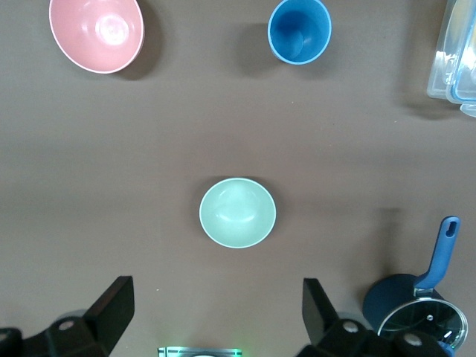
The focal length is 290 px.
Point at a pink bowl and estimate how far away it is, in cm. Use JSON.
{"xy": [98, 33], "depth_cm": 46.4}
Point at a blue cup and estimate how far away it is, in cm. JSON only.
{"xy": [300, 25], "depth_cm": 45.4}
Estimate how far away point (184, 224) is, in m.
0.578
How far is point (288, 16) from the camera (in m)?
0.430
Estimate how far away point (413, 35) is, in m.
0.477
